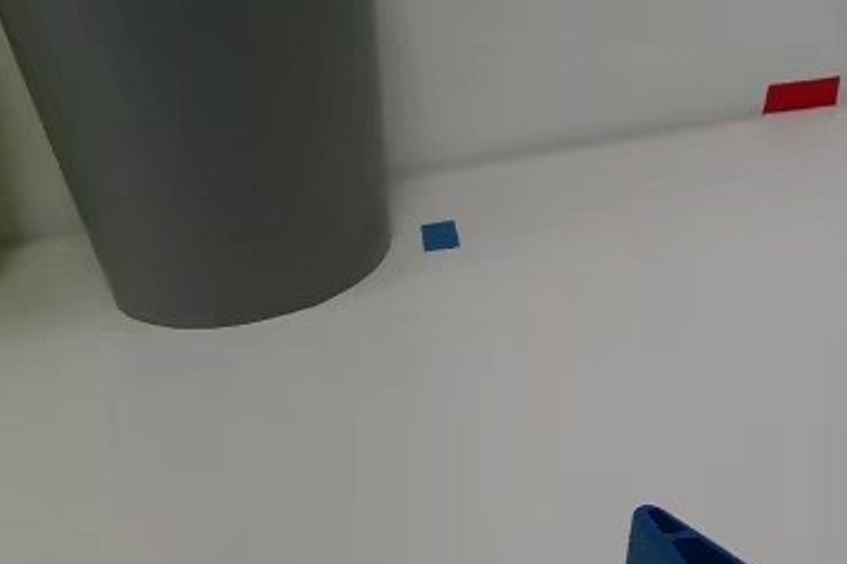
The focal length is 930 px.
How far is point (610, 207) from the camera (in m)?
0.503
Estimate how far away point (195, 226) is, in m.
0.435
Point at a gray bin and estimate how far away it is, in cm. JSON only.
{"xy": [200, 39], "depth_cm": 39.2}
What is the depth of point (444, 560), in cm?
28.5
